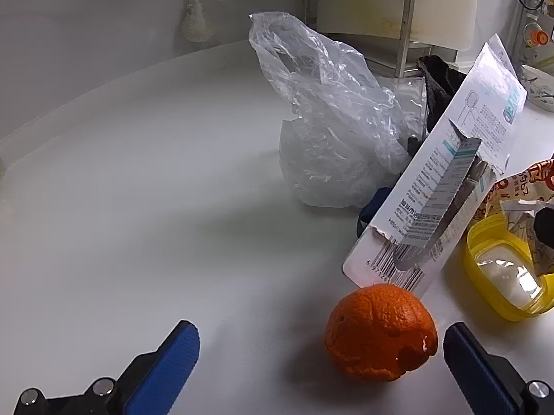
hey which is further back, the orange peel or the yellow container Answer: yellow container
In this image, which is closer: the metal rack or the white counter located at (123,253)? Answer: white counter
